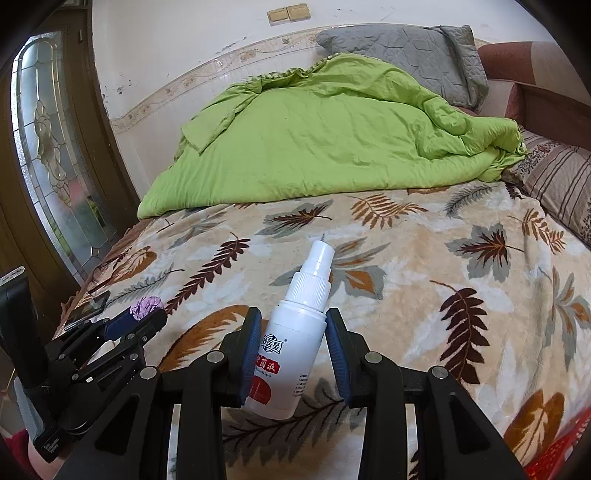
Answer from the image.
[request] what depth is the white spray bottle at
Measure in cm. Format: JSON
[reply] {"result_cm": 9.9}
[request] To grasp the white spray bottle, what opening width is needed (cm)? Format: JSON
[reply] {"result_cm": 2.8}
